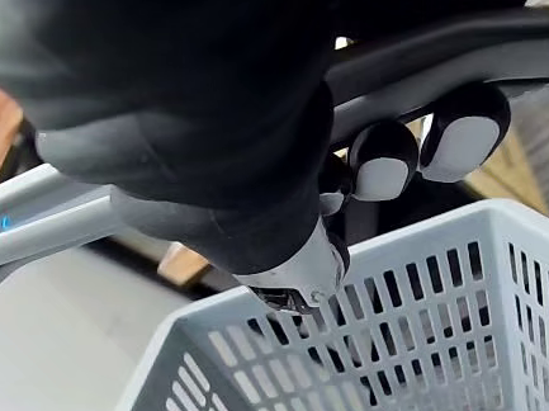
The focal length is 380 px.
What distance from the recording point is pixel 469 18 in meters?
0.082

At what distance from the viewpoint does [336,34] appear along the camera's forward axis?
7.1cm

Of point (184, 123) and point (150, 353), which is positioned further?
point (150, 353)

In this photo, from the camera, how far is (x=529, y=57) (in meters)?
0.088

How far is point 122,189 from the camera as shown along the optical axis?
0.216 feet

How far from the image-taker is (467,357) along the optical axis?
285mm

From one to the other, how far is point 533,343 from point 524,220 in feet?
0.296

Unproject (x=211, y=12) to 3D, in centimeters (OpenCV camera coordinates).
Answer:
(-0.7, -2.2, 4.7)

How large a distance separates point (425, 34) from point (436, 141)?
1.16 inches

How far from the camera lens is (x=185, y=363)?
29.1cm

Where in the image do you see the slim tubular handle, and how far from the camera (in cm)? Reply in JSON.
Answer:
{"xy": [483, 53], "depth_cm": 8.4}

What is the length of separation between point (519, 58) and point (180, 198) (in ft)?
0.268

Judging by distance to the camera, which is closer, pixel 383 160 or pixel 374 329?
pixel 383 160

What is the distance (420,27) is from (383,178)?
3.9 centimetres

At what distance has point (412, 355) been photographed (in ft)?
0.997

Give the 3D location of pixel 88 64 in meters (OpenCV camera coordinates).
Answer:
(-0.020, -0.015, 0.046)

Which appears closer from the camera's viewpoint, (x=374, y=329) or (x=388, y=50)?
(x=388, y=50)

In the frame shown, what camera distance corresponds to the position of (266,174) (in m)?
0.066
